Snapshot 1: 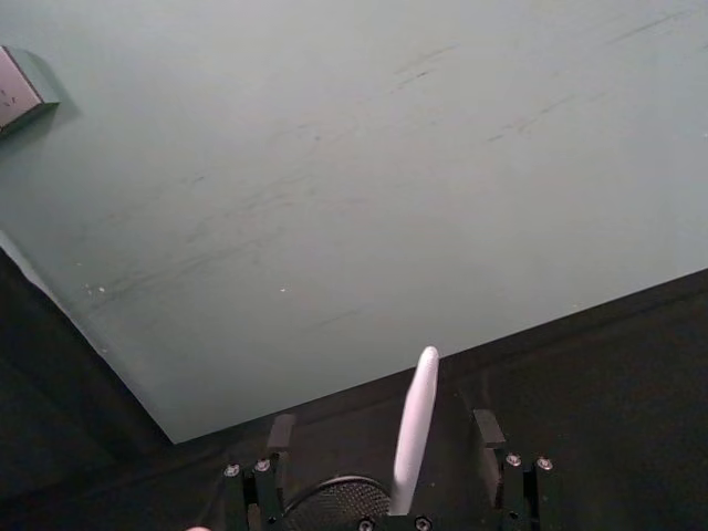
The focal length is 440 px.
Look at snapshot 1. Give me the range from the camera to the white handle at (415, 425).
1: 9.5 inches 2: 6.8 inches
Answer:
2: 6.8 inches
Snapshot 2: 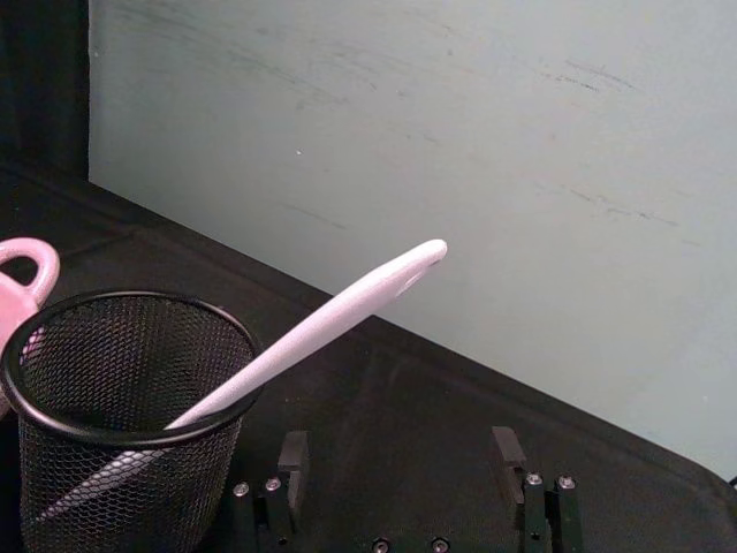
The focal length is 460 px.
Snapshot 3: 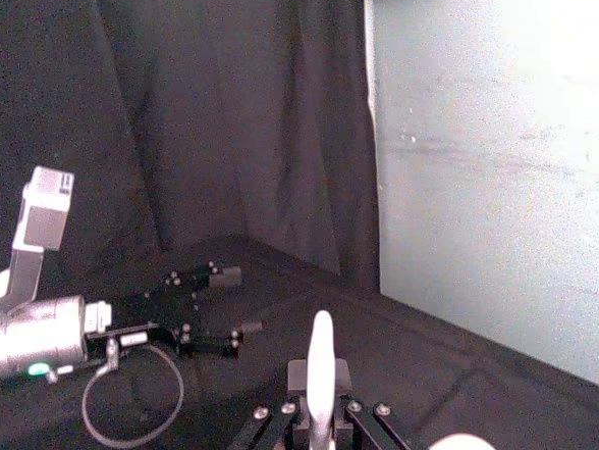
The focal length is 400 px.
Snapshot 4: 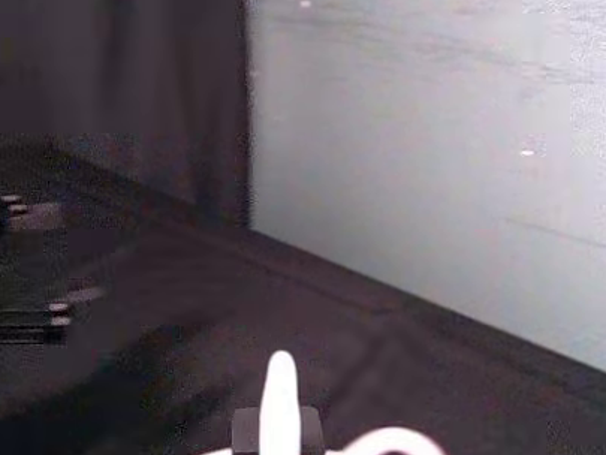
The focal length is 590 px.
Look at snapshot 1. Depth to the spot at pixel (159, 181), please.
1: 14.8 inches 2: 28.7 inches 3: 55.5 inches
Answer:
2: 28.7 inches
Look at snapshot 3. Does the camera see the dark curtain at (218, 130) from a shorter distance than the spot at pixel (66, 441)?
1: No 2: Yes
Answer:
1: No
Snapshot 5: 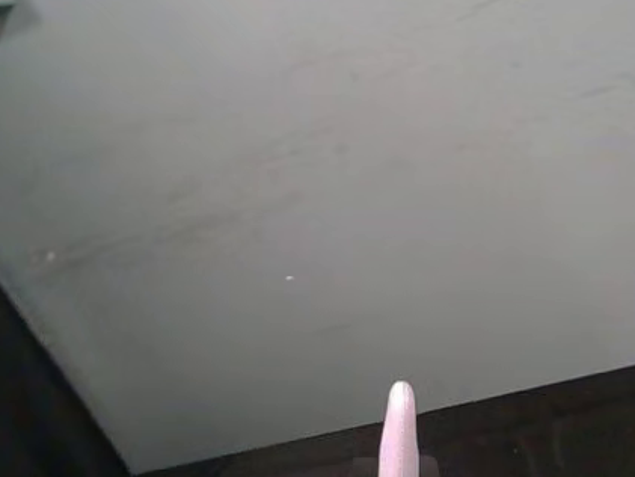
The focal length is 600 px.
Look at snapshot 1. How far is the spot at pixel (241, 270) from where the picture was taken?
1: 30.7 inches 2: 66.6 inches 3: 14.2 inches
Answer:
1: 30.7 inches
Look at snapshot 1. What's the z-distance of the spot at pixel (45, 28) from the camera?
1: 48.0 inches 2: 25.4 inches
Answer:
2: 25.4 inches
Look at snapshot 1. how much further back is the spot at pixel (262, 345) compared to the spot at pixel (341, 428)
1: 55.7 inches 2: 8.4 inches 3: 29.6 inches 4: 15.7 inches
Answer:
4: 15.7 inches
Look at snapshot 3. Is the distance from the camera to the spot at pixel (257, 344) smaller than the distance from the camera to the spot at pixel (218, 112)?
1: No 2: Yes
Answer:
2: Yes
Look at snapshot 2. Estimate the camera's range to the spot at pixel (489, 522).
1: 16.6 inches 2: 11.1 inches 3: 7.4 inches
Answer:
2: 11.1 inches
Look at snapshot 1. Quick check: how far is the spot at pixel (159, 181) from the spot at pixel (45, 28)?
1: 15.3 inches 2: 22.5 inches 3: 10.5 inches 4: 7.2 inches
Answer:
3: 10.5 inches
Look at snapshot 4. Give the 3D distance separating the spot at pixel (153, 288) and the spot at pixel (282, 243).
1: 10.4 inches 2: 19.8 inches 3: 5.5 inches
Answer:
3: 5.5 inches
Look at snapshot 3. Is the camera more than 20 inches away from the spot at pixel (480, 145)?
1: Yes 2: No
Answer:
1: Yes
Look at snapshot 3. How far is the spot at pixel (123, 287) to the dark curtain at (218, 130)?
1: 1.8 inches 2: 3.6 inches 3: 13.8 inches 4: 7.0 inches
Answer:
3: 13.8 inches
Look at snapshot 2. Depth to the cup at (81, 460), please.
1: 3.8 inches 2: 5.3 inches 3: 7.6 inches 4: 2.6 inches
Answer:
2: 5.3 inches
